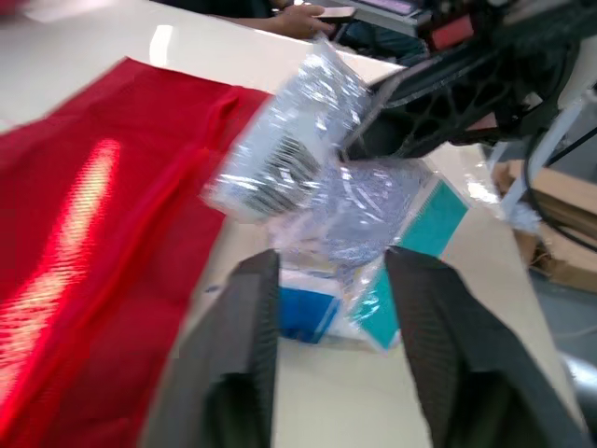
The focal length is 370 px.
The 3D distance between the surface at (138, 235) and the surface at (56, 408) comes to 91 mm.
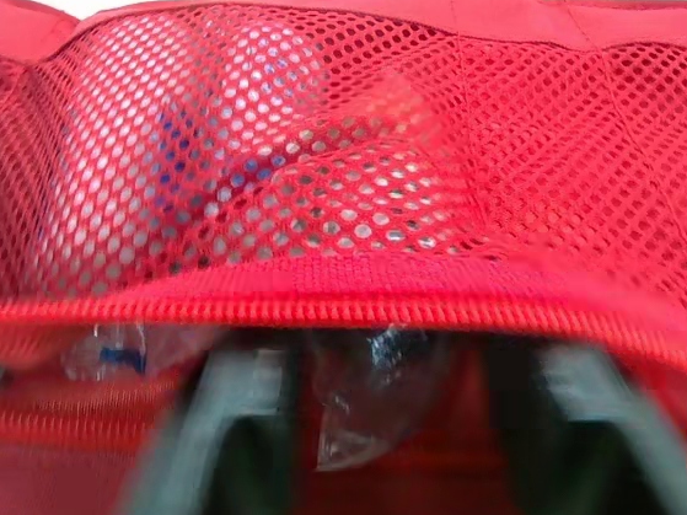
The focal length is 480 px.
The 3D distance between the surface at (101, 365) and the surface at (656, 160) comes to 126 mm.
